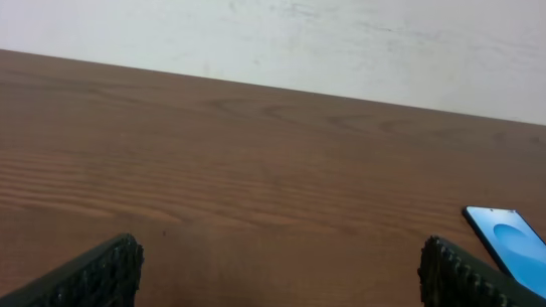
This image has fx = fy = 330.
To bring the jaws onto the phone vertically in the wrist view, the gripper should travel 19.2 cm down.
In the pointing direction, the distance still to close between the jaws and the phone is 17.9 cm.
Relative to the end effector, the phone falls on the right.
